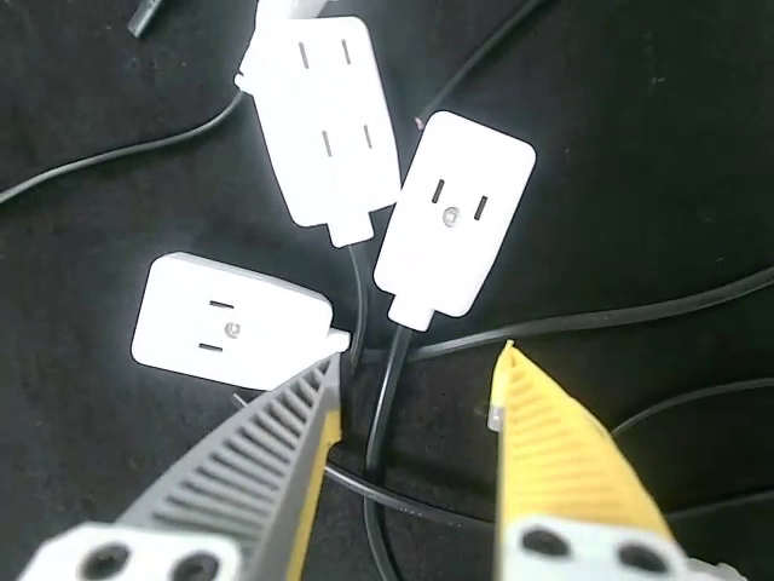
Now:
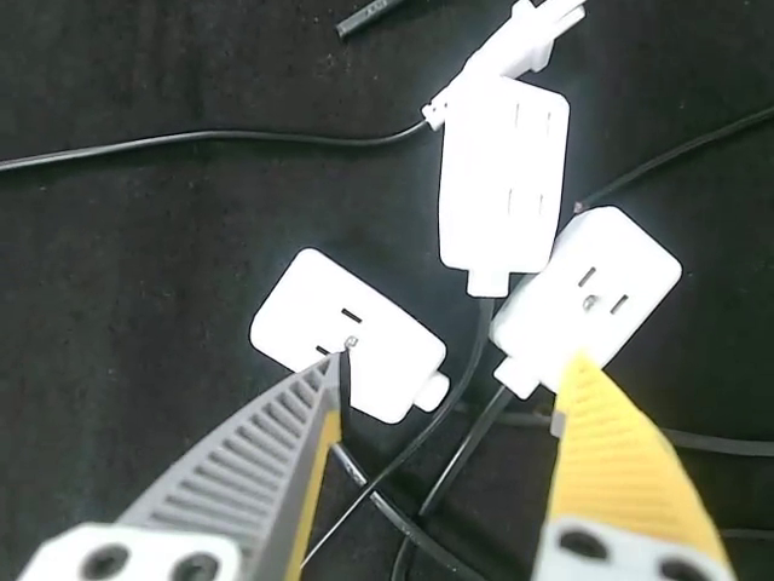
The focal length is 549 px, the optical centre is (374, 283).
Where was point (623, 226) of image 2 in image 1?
[461, 127]
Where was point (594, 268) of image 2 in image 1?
[442, 179]
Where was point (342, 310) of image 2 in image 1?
[210, 302]
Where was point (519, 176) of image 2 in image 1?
[334, 114]
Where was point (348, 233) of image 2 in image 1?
[213, 224]
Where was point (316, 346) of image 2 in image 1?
[198, 344]
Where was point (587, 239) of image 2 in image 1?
[429, 152]
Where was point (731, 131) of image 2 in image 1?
out of view
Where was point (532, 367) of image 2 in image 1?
[422, 299]
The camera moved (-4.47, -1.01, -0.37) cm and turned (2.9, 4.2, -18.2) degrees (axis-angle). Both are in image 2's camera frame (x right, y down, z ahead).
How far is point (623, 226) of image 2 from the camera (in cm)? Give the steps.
In image 1: (461, 127)
Lens distortion: small
Corrected for the turn = (461, 127) rotated by (-2.9, -4.2, 18.2) degrees = (459, 186)
Shift in x = 459 − 623 = -164 px
Pixels from centre = 459 − 374 = 85 px
Depth = (focal length × move right − pixels from centre × move ahead) / shift = (549 × (-4.47) − 85 × (-0.37)) / (-164) = (-2454.03 − (-31.45)) / (-164) = -2422.58 / (-164) = 14.8 cm
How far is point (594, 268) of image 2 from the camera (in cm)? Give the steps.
In image 1: (442, 179)
Lens distortion: small
Corrected for the turn = (442, 179) rotated by (-2.9, -4.2, 18.2) degrees = (426, 227)
Shift in x = 426 − 594 = -168 px
Pixels from centre = 426 − 374 = 52 px
Depth = (focal length × move right − pixels from centre × move ahead) / shift = (549 × (-4.47) − 52 × (-0.37)) / (-168) = (-2454.03 − (-19.24)) / (-168) = -2434.79 / (-168) = 14.5 cm
